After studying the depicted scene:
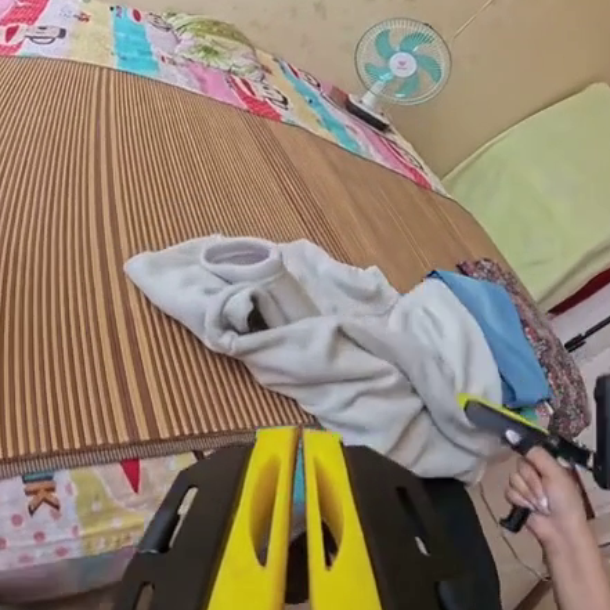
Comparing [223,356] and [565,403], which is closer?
[223,356]

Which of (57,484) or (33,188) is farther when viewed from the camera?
(33,188)

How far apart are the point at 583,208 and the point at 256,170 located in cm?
171.1

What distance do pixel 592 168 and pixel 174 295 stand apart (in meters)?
2.093

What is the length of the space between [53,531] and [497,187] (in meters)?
2.224

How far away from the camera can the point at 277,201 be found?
0.667 meters

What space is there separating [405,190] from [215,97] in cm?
57.7

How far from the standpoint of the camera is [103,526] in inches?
9.23

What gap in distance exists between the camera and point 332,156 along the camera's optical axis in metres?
0.977

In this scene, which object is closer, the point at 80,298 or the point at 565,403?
the point at 80,298

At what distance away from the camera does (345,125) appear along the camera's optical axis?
1279 millimetres

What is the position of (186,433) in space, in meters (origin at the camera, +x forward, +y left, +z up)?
(0.301, 0.100, -0.102)

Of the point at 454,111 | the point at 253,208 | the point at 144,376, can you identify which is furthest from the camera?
the point at 454,111

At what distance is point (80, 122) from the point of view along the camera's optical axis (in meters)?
0.540

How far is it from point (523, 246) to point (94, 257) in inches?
77.66

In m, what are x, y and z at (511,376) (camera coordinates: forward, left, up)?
(0.655, -0.379, -0.111)

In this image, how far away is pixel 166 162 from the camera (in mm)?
576

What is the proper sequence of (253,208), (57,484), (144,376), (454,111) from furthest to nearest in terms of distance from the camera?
(454,111), (253,208), (144,376), (57,484)

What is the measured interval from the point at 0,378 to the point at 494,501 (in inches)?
79.98

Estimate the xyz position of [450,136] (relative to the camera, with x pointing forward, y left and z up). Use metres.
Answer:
(1.883, -0.706, 0.890)

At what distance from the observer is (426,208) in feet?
3.738

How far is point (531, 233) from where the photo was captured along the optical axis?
1.809 metres

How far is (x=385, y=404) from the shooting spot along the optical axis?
1.243 ft
